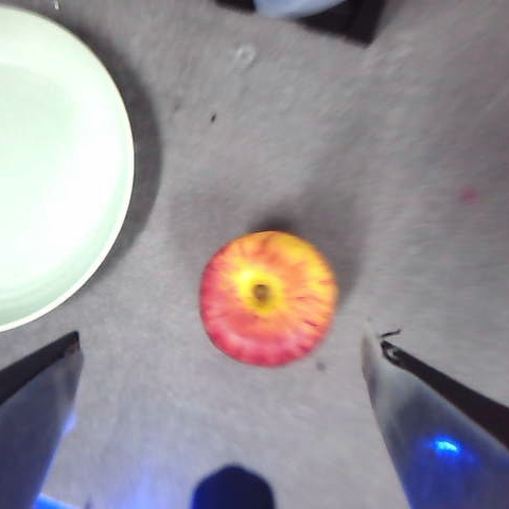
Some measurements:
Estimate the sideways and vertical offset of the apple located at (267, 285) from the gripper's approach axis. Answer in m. right 0.021 m / down 0.027 m
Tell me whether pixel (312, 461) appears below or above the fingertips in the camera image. below
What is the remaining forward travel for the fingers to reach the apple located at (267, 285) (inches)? 3.8 in
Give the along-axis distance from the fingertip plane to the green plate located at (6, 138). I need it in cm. 20.2 cm
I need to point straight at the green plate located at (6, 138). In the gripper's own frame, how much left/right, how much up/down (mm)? left 141 mm / up 29 mm
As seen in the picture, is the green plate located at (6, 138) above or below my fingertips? above
